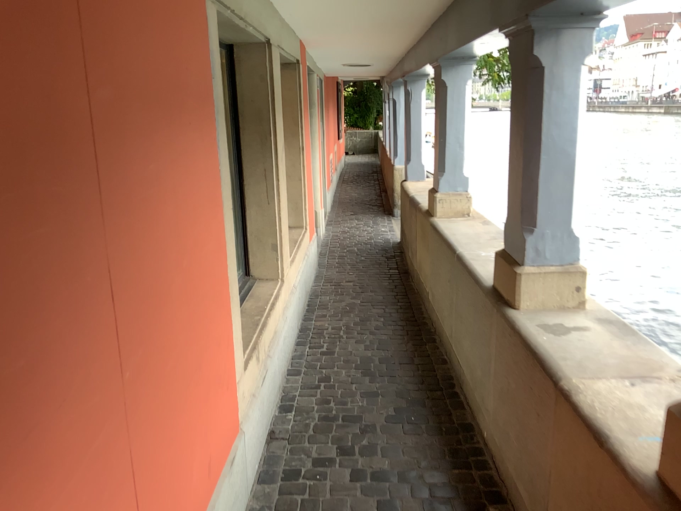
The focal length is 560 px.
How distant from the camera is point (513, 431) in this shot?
2154 mm

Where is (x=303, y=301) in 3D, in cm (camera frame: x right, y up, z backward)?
(-26, -37, -461)

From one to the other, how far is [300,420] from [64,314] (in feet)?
6.65

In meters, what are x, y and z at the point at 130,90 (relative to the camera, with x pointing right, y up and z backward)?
(-0.43, 0.35, -1.20)

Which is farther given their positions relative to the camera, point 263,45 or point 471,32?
point 263,45

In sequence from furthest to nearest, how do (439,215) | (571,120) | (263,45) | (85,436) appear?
1. (439,215)
2. (263,45)
3. (571,120)
4. (85,436)

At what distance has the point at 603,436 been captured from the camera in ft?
4.75

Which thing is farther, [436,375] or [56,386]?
[436,375]

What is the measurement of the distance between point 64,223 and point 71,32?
12.7 inches

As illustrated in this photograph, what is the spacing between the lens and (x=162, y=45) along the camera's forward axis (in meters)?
1.39

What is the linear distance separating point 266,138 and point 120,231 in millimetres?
2254

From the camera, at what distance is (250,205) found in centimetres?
322

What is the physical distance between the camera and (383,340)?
3768 millimetres

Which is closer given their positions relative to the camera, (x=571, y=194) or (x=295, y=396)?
(x=571, y=194)

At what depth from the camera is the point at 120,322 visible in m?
1.14

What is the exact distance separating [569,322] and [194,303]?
54.6 inches

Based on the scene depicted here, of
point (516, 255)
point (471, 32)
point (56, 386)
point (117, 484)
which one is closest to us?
point (56, 386)

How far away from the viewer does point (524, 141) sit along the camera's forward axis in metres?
2.23

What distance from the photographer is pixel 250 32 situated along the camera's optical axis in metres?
2.94

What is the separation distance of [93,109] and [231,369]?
49.2 inches

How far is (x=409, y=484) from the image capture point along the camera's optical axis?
2301 mm

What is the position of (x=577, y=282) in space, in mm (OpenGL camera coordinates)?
(995, -108, -2318)

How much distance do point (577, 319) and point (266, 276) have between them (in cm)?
176
